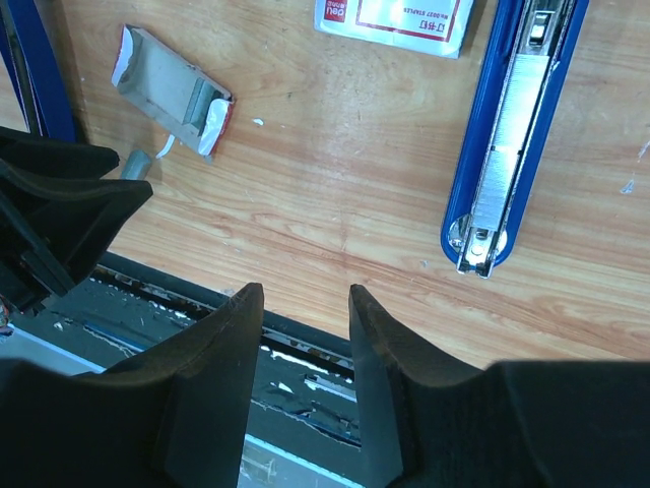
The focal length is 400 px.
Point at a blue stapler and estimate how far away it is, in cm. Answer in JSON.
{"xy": [533, 38], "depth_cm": 14.4}
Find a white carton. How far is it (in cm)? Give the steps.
Location: (425, 25)
Opposite edges: (316, 28), (465, 28)
Size in the image = 465 - 316 = 149 px
True size ≈ 6.7 cm
Distance = focal length × true size / size in the image = 400 × 6.7 / 149 = 18.0 cm
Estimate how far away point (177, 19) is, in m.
0.221
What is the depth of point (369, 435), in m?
0.089
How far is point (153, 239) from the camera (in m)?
0.308
